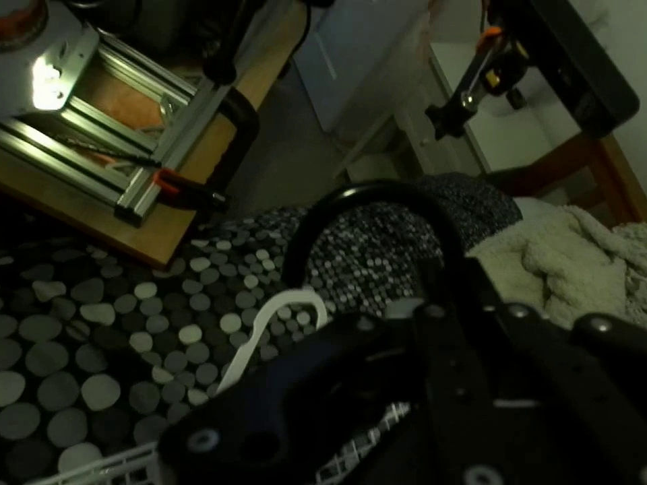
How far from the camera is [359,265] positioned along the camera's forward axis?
2.948ft

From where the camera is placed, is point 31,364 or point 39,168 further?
point 39,168

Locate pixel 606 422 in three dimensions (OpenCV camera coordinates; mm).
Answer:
(47, 30, 78)

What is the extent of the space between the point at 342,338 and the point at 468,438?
4.5 centimetres

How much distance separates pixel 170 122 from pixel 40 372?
1.287ft

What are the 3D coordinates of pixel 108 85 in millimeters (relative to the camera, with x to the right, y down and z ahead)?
(-325, -239, 776)

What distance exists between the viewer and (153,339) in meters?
0.70

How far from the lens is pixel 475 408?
0.276 feet

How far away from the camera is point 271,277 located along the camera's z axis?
0.82m

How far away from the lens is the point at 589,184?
1305 millimetres

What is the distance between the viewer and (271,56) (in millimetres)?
957

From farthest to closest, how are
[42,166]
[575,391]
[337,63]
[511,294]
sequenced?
[337,63] → [511,294] → [42,166] → [575,391]

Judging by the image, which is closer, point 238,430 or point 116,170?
point 238,430

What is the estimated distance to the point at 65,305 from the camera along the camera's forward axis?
69.3cm

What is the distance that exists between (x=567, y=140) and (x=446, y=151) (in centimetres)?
33.6

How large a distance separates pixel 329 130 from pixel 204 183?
1280 millimetres

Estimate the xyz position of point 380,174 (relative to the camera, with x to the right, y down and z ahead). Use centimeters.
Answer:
(22.6, -26.9, 193.6)

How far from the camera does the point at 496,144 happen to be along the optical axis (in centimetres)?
132.2

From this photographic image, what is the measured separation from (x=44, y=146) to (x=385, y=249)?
1.874ft

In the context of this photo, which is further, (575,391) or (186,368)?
(186,368)

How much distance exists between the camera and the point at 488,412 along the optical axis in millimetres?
84

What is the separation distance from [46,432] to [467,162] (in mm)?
1167

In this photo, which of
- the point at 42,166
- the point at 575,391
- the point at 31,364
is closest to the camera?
the point at 575,391
